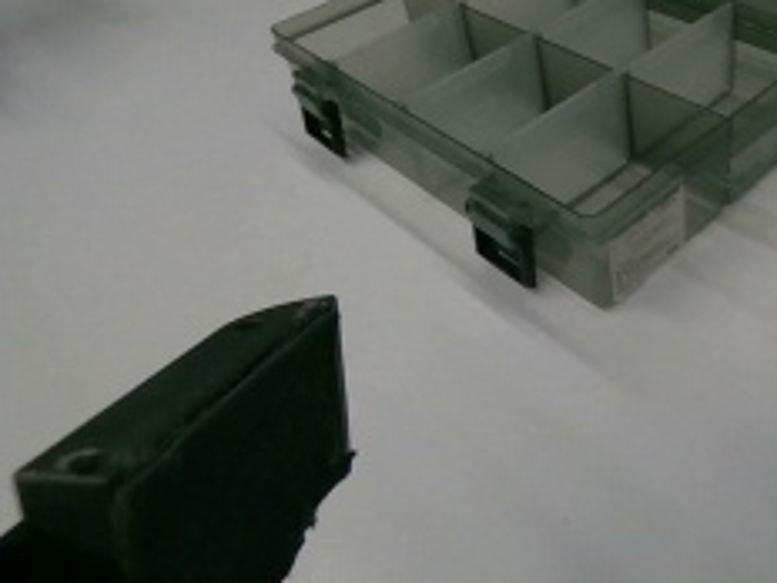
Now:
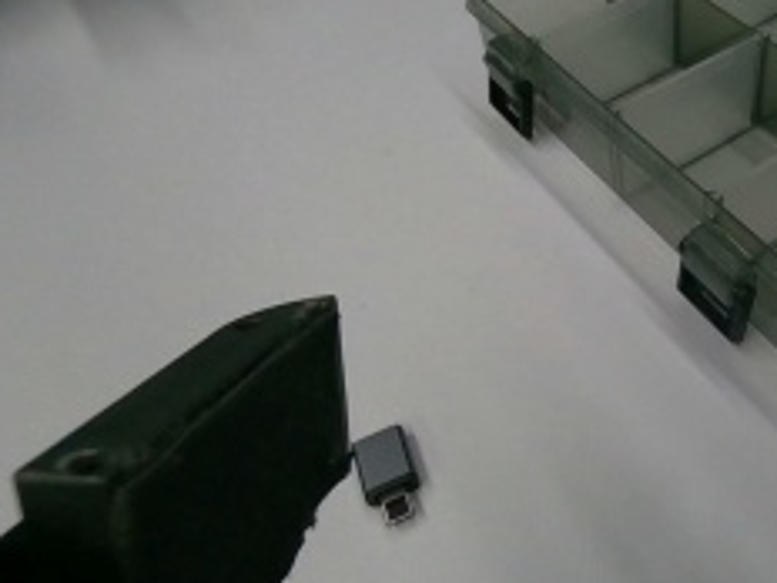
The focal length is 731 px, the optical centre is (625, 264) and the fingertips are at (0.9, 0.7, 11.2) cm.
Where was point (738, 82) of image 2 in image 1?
[522, 78]
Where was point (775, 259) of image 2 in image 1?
[539, 196]
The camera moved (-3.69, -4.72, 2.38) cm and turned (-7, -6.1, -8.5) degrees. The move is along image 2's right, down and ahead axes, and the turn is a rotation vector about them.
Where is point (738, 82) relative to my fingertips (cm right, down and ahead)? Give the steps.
In image 1: (522, 78)
Lens distortion: small
With the camera's turn undone = (522, 78) rotated by (7, 6.1, 8.5) degrees = (634, -27)
Shift in y = -27 - 82 = -109 px
Pixels from centre = -27 - 264 = -291 px
Depth = (focal length * move down - pixels from centre * move ahead) / shift = (731 * (-4.72) - (-291) * 2.38) / (-109) = (-3450.32 - (-692.58)) / (-109) = -2757.74 / (-109) = 25.3 cm
Right of the camera = (x - centre x) * depth / focal length = (738 - 625) * 25.3 / 731 = 3.9 cm
Down from the camera = (y - centre y) * depth / focal length = (82 - 264) * 25.3 / 731 = -6.3 cm
Offset = (right, down, depth) - fingertips = (3.9, -6.3, 25.3) - (0.9, 0.7, 11.2) = (3.0, -7.0, 14.1) cm
Between the fingers? no
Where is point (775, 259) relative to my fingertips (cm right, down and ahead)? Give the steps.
In image 1: (539, 196)
Lens distortion: small
With the camera's turn undone = (539, 196) rotated by (7, 6.1, 8.5) degrees = (634, 99)
Shift in y = 99 - 259 = -160 px
Pixels from centre = 99 - 264 = -165 px
Depth = (focal length * move down - pixels from centre * move ahead) / shift = (731 * (-4.72) - (-165) * 2.38) / (-160) = (-3450.32 - (-392.7)) / (-160) = -3057.62 / (-160) = 19.1 cm
Right of the camera = (x - centre x) * depth / focal length = (775 - 625) * 19.1 / 731 = 3.9 cm
Down from the camera = (y - centre y) * depth / focal length = (259 - 264) * 19.1 / 731 = -0.1 cm
Offset = (right, down, depth) - fingertips = (3.9, -0.1, 19.1) - (0.9, 0.7, 11.2) = (3.0, -0.8, 7.9) cm
Between the fingers? no
